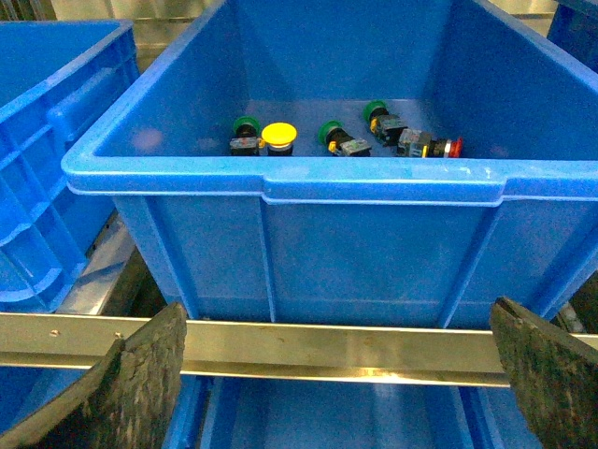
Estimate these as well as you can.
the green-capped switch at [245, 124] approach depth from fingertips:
43.6 cm
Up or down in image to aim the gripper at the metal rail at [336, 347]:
down
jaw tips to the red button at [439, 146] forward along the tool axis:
36.5 cm
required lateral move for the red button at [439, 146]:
right
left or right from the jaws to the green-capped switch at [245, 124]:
left
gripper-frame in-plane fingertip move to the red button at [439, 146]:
right: 16.6 cm; down: 6.9 cm
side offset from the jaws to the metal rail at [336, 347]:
right: 2.2 cm
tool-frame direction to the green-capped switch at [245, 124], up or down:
down
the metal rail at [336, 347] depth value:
28.8 cm
